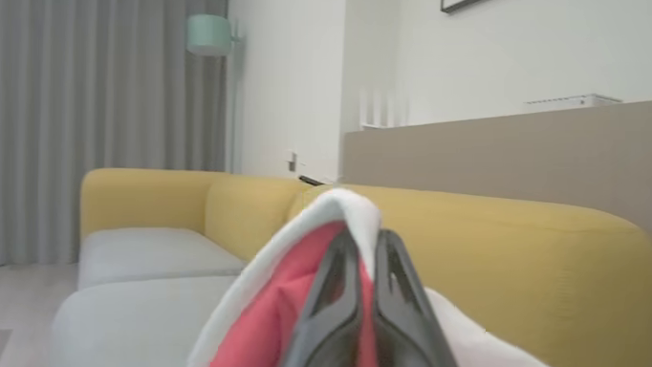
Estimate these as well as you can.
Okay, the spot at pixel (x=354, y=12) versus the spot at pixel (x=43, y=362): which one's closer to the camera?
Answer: The spot at pixel (x=43, y=362).
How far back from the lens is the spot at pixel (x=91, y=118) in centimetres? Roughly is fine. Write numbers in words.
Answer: Three hundred twenty-five centimetres.
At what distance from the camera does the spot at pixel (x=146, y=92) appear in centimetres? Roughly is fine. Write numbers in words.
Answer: Three hundred forty centimetres.
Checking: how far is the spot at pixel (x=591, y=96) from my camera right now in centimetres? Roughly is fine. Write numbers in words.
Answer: One hundred two centimetres.
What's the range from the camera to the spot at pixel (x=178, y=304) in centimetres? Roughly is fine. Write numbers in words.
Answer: One hundred sixteen centimetres.
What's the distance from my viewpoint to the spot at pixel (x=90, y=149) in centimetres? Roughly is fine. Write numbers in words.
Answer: Three hundred twenty-five centimetres.
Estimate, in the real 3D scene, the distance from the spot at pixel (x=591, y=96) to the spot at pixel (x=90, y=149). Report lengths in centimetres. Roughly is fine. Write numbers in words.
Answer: Three hundred eleven centimetres.
